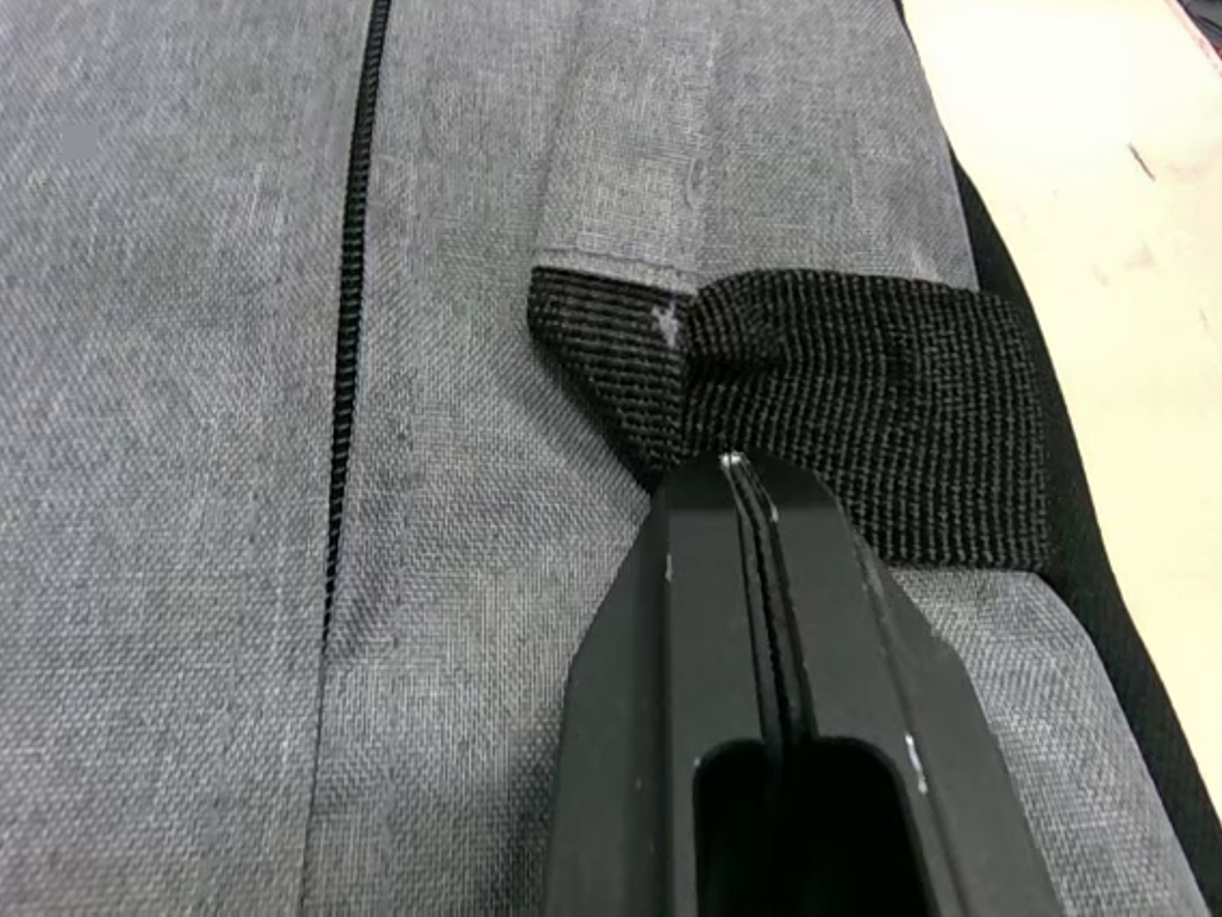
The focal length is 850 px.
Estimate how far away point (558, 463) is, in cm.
9.8
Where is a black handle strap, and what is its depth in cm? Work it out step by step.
Location: (883, 414)
Endpoints: (584, 395), (1041, 433)
Size in pixels = √((1041 - 584)² + (433 - 395)²) = 459 px
Actual size ≈ 5.7 cm
Distance from the camera = focal length · actual size / size in pixels = 850 · 5.7 / 459 = 10.6 cm
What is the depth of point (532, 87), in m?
0.123
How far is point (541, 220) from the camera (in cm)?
11.2
